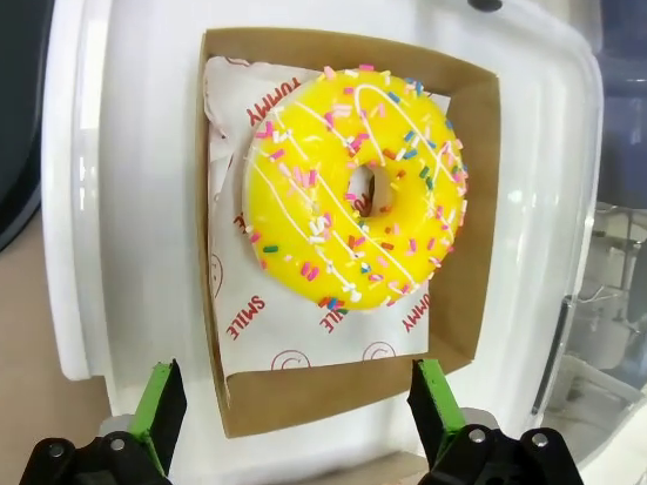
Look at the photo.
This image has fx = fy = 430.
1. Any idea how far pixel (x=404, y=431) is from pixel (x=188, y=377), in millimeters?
About 142 mm, straight-line.
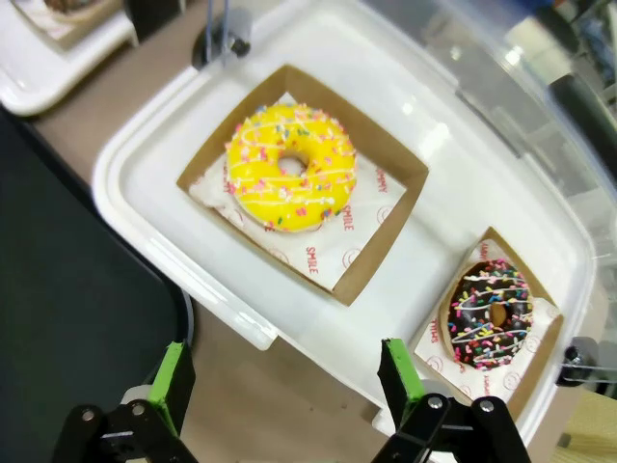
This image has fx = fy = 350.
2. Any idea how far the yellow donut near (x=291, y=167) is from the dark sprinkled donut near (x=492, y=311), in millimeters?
About 195 mm, straight-line.
